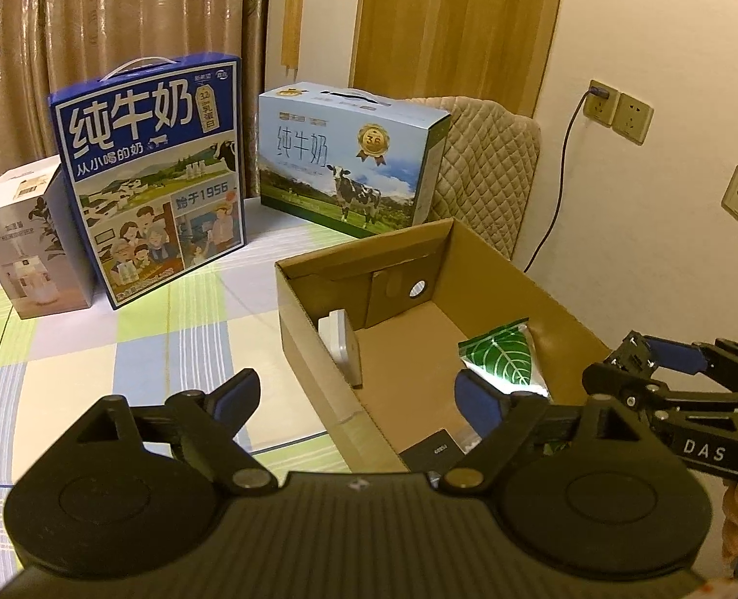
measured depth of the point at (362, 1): 44.6 centimetres
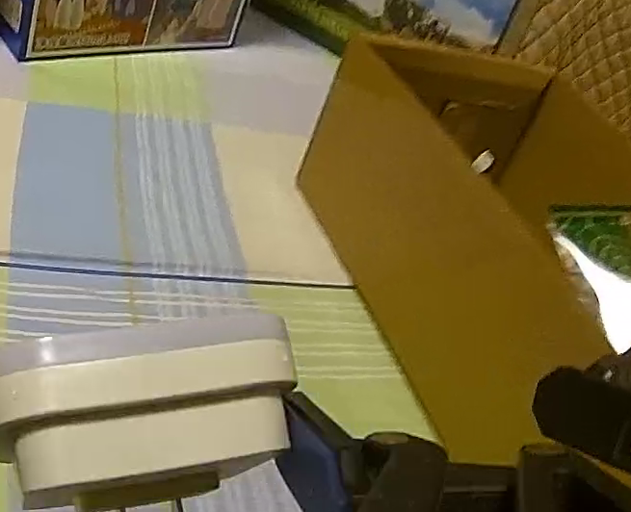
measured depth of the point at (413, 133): 41.0 centimetres
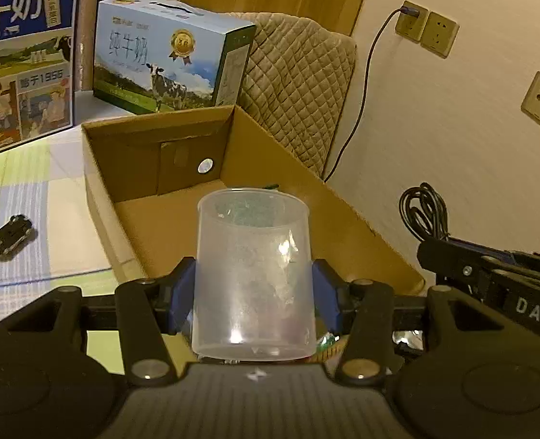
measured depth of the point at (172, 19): 49.0 centimetres
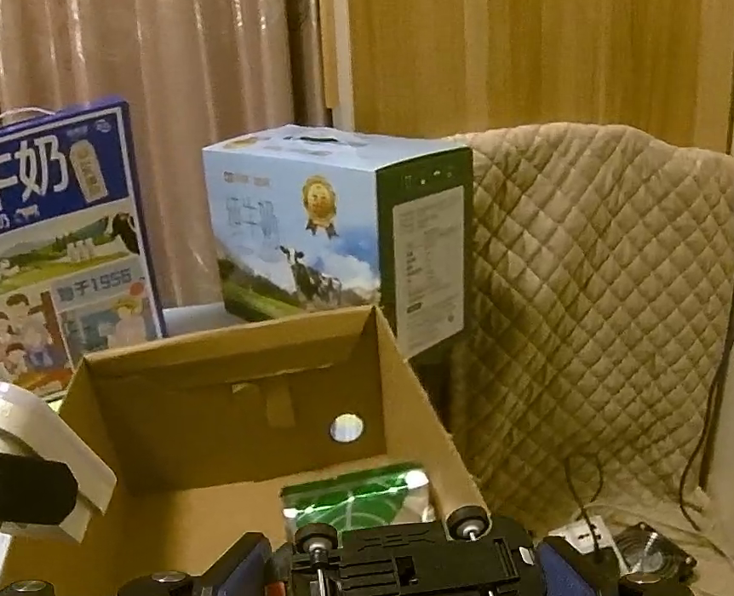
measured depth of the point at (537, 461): 79.3 centimetres
